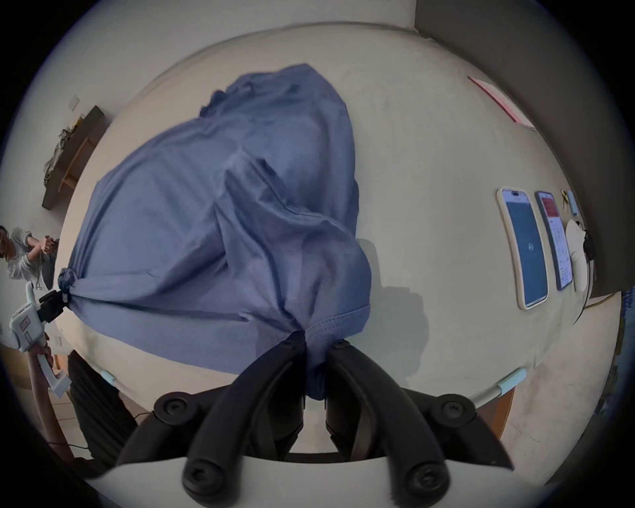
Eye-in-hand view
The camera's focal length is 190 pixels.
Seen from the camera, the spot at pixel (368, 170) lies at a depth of 18.1cm.
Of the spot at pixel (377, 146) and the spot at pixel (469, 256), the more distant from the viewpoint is the spot at pixel (377, 146).
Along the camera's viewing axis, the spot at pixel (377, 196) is 17.4cm out.
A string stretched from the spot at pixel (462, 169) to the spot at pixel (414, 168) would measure 7.4cm.
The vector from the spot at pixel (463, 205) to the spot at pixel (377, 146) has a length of 11.9cm.
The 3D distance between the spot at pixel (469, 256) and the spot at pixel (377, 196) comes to 11.5cm.
